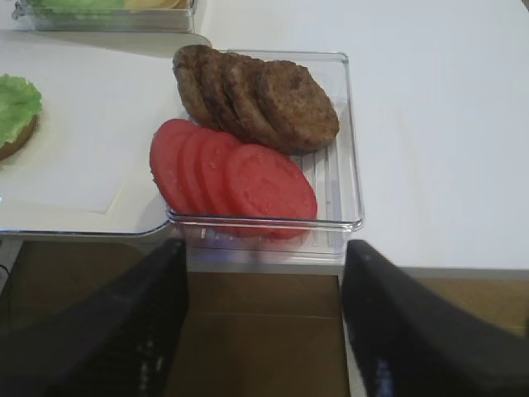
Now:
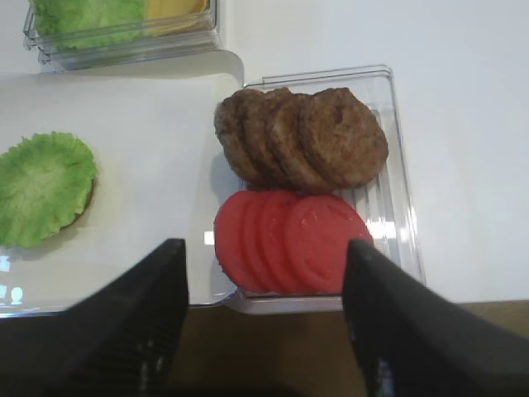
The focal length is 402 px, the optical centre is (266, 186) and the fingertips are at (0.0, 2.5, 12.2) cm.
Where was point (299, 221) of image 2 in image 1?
[244, 160]
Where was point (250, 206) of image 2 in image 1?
[194, 135]
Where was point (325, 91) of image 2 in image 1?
[285, 61]
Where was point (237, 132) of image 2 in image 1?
[194, 72]
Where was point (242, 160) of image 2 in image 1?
[195, 95]
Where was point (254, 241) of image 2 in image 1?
[192, 163]
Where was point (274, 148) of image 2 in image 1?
[228, 90]
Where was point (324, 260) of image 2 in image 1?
[264, 200]
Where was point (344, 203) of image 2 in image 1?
[291, 163]
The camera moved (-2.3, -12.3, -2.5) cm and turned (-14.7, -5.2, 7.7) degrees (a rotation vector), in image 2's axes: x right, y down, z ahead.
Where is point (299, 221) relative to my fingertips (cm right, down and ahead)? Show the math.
Match in image 1: (244, 160)
Lens distortion: small
With the camera's turn undone = (244, 160) rotated by (14.7, 5.2, -7.7) degrees = (270, 54)
Parallax in y = 54 - 221 = -167 px
Pixels from centre = 54 - 186 = -132 px
Depth = (focal length × move down - pixels from centre × move ahead) / parallax = (402 × (-12.3) - (-132) × (-2.5)) / (-167) = (-4944.6 - 330) / (-167) = -5274.6 / (-167) = 31.6 cm
Right of the camera = (x - centre x) × depth / focal length = (299 - 266) × 31.6 / 402 = 2.6 cm
Down from the camera = (y - centre y) × depth / focal length = (221 - 186) × 31.6 / 402 = 2.8 cm
From the fingertips = (right, down, depth) - fingertips = (2.6, 2.8, 31.6) - (0.0, 2.5, 12.2) = (2.6, 0.3, 19.4) cm
Between the fingers? no
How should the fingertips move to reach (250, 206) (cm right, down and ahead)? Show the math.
Match in image 1: (194, 135)
Lens distortion: small
With the camera's turn undone = (194, 135) rotated by (14.7, 5.2, -7.7) degrees = (214, 34)
Parallax in y = 34 - 206 = -172 px
Pixels from centre = 34 - 186 = -152 px
Depth = (focal length × move down - pixels from centre × move ahead) / parallax = (402 × (-12.3) - (-152) × (-2.5)) / (-172) = (-4944.6 - 380) / (-172) = -5324.6 / (-172) = 31.0 cm
Right of the camera = (x - centre x) × depth / focal length = (250 - 266) × 31.0 / 402 = -1.2 cm
Down from the camera = (y - centre y) × depth / focal length = (206 - 186) × 31.0 / 402 = 1.5 cm
From the fingertips = (right, down, depth) - fingertips = (-1.2, 1.5, 31.0) - (0.0, 2.5, 12.2) = (-1.2, -1.0, 18.8) cm
Between the fingers? no
